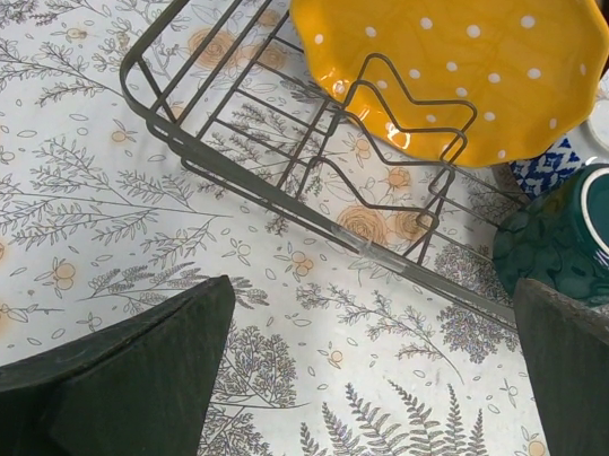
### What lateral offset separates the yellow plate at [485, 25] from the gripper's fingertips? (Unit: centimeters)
6.6 centimeters to the right

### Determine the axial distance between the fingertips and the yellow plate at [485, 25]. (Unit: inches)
7.5 inches

